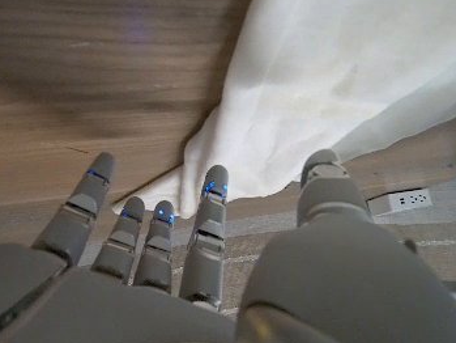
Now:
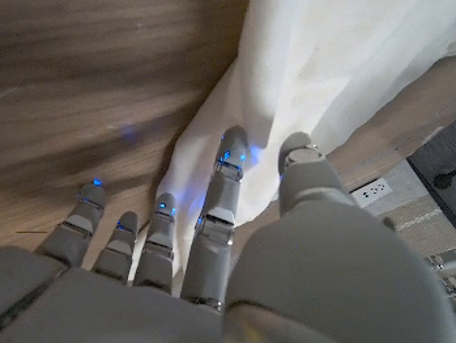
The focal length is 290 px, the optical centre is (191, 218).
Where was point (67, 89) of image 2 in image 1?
[148, 6]
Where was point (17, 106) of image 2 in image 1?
[104, 12]
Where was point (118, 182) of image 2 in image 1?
[172, 99]
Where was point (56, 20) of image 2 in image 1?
out of view
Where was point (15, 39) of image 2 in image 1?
out of view
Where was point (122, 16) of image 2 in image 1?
out of view
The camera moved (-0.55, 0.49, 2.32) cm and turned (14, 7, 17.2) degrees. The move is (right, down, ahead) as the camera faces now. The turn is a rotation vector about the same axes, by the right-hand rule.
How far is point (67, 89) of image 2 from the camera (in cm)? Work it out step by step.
Same point in image 1: (148, 6)
Lens distortion: small, but non-square pixels can throw off triangulation
Depth ≈ 11.0 cm
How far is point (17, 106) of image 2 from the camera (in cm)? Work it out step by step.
Same point in image 1: (104, 12)
Lens distortion: small, but non-square pixels can throw off triangulation
Depth ≈ 10.5 cm
